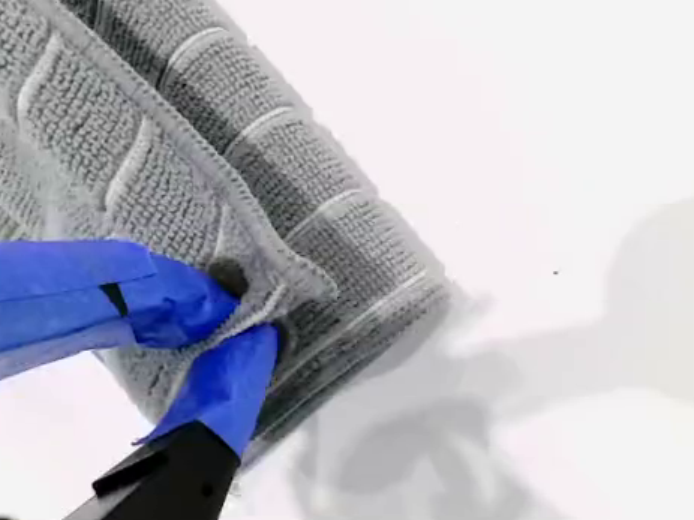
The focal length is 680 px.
Could you work out the distance between the surface at (x=245, y=26) and the surface at (x=615, y=516)? Reply in plain English.
Answer: Somewhere around 5.8 inches.
15 inches — is the surface at (x=514, y=339) closer than that to the camera? (yes/no)
Answer: Yes
Estimate how far the surface at (x=495, y=325) lies from the surface at (x=537, y=340) in the physical scene. Reply in plain English.
Answer: approx 0.4 inches
Compare the depth of the surface at (x=495, y=499) and the surface at (x=471, y=158); which is closer to the camera? Reply in plain English.
Answer: The surface at (x=471, y=158) is the nearer one.
What's the z-distance of the surface at (x=245, y=26) from the camera? Reply in plain English.
Answer: Approximately 6.3 inches.
need distance the surface at (x=471, y=158) to the surface at (x=495, y=499)
Reply in plain English.
Answer: ~3.6 inches
In this picture, how far from the camera is the surface at (x=537, y=340)? Reply in plain English.
Answer: The surface at (x=537, y=340) sits about 6.3 inches away.
